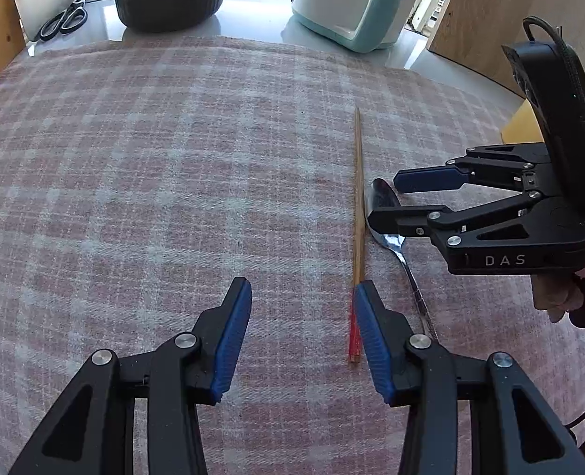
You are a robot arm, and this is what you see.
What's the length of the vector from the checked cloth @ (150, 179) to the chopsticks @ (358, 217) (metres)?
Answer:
0.152 metres
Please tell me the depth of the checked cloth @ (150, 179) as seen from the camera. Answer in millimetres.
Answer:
183 millimetres
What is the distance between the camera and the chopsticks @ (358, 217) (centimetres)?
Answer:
20.4 centimetres
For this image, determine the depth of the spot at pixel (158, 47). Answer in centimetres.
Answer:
24.5 centimetres
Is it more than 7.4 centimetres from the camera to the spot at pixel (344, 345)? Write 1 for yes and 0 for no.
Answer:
1
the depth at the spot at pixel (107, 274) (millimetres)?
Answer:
151 millimetres
